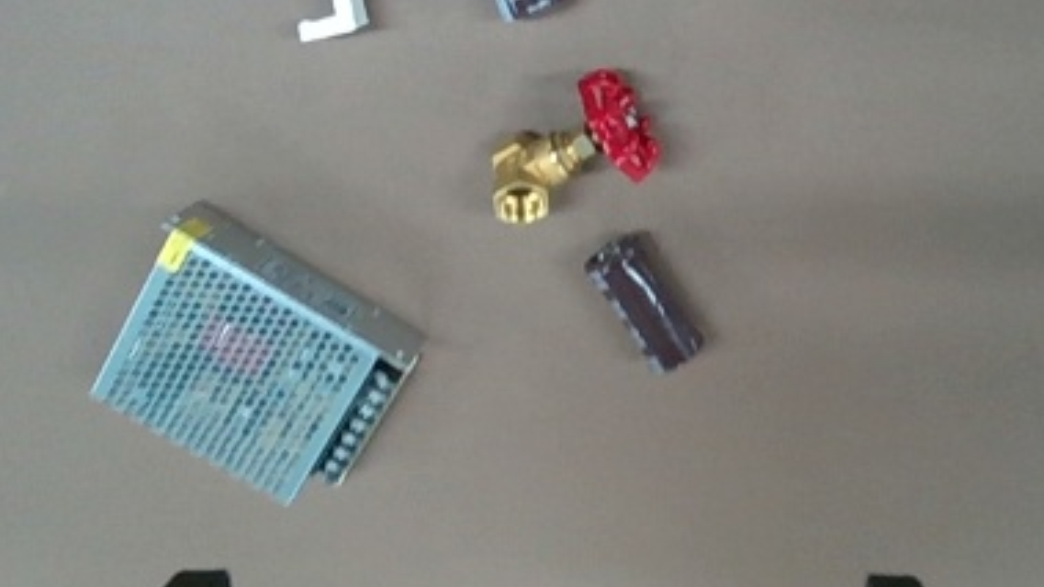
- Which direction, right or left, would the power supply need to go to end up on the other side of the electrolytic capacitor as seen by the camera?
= right
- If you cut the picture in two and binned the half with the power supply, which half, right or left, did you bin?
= left
